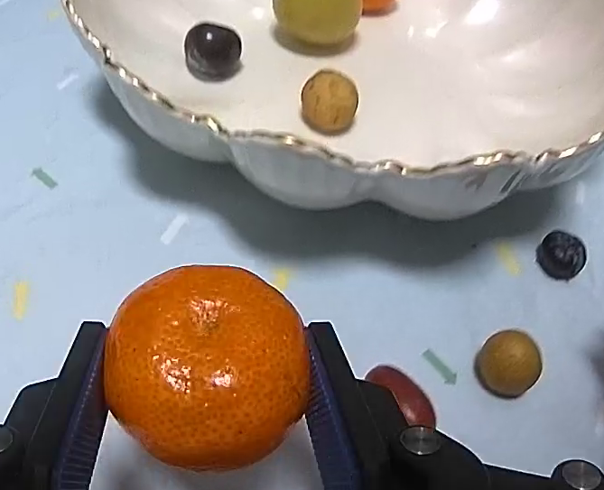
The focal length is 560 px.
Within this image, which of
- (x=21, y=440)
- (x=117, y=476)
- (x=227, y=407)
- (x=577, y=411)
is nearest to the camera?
(x=21, y=440)

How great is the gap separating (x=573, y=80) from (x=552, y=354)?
0.477 feet

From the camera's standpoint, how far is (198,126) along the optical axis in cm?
17.3

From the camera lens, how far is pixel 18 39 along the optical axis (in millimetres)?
284

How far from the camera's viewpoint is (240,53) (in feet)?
0.868

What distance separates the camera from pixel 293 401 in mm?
104

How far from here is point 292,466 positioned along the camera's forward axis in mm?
165

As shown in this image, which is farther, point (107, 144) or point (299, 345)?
point (107, 144)

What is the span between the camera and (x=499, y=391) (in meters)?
0.181

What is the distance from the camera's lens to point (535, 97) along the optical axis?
0.273 metres

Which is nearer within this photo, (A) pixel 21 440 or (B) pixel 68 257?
(A) pixel 21 440

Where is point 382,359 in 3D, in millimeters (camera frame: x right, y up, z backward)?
(29, -40, -191)

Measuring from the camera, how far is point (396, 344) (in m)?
0.195

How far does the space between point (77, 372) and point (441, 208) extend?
0.133 meters

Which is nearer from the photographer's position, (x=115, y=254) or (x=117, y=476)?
(x=117, y=476)

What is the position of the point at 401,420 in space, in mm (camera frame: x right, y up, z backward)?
(17, -29, -89)

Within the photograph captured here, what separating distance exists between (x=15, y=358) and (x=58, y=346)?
0.016m

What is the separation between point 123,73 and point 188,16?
144 millimetres

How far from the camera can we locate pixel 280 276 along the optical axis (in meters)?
0.208

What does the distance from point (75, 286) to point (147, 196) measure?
2.01 inches

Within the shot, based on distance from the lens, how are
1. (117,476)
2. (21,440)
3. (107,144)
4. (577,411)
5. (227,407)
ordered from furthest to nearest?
(107,144) → (577,411) → (117,476) → (227,407) → (21,440)

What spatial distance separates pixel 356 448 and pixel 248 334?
3.2 cm

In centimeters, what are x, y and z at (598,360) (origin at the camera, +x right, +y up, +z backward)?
(12.0, -4.7, -19.6)
